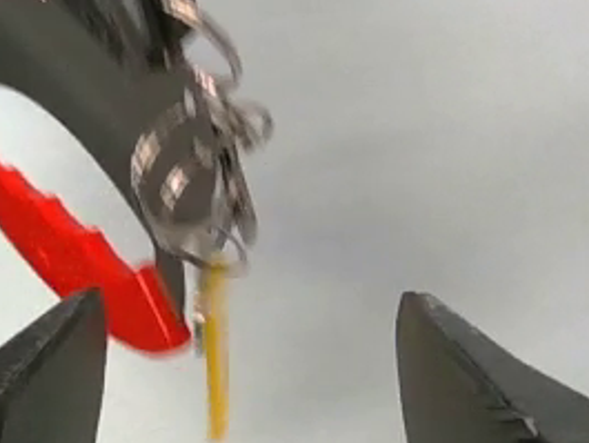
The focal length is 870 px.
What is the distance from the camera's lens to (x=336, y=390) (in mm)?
320

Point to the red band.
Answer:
[61, 243]

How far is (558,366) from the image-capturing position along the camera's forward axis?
1.056 feet

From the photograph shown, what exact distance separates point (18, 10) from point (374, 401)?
7.56 inches

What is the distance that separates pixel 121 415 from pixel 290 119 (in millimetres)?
138

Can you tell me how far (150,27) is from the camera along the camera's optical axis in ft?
0.477

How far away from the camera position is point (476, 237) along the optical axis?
343mm

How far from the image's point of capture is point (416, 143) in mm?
360

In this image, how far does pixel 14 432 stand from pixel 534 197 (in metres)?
0.287

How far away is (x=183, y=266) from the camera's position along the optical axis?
181 millimetres

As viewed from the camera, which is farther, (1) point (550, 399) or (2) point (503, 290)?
(2) point (503, 290)

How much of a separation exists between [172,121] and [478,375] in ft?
0.243

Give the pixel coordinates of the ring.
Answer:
(196, 168)

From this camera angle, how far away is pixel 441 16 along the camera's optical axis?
1.260ft

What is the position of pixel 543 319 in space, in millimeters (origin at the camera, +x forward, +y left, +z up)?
(329, -93, -36)

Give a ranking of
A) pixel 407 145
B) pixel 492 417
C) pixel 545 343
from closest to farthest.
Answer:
pixel 492 417 < pixel 545 343 < pixel 407 145

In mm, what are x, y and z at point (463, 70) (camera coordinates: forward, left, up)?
(373, -72, 64)

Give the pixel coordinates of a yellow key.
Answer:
[212, 359]

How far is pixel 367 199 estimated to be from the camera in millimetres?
350

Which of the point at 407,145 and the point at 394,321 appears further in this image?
the point at 407,145
